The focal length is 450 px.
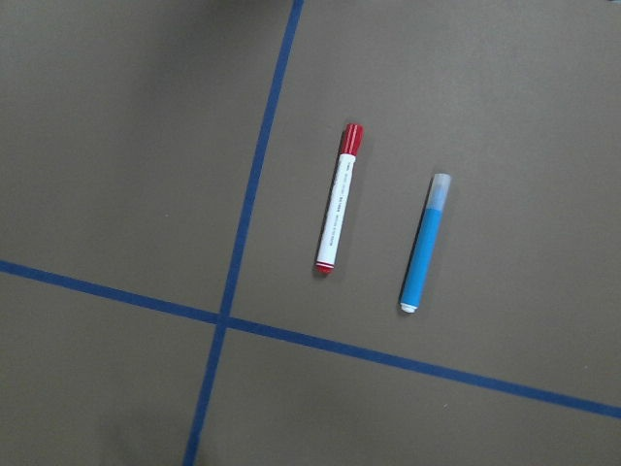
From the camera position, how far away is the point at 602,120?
0.437 meters

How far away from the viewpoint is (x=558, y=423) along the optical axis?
0.401 meters

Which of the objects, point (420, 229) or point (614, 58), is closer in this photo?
point (420, 229)

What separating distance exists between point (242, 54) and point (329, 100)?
100 millimetres

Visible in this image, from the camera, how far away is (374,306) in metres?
0.416

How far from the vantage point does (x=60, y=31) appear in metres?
0.457

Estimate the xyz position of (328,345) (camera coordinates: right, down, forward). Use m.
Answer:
(0.016, 0.104, 0.412)

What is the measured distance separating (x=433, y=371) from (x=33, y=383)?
366 millimetres

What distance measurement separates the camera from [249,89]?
445 mm

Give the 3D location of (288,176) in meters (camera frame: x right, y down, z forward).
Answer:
(-0.021, -0.053, 0.433)

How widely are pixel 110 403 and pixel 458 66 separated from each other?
462 mm

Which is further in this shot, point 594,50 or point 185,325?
point 594,50

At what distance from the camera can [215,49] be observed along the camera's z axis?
452 mm

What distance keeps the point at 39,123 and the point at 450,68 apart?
0.413 meters

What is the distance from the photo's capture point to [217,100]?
1.458 ft

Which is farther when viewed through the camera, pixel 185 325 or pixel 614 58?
pixel 614 58

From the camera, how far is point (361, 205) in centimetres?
42.8

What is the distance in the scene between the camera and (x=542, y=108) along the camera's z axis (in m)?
0.439

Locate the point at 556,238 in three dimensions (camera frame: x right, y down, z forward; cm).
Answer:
(23.2, 0.7, 42.3)

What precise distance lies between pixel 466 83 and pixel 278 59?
188 mm

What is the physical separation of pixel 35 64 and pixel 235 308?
1.053ft
